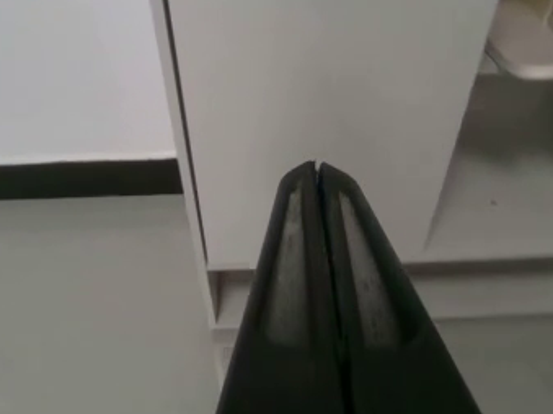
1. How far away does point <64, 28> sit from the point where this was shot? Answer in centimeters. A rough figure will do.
76 cm
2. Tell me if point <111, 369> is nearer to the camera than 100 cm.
yes
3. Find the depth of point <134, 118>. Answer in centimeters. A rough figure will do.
87 cm
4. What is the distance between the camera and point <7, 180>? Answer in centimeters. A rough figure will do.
93 cm
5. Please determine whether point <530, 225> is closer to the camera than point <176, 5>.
no
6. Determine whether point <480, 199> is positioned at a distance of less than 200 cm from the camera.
yes
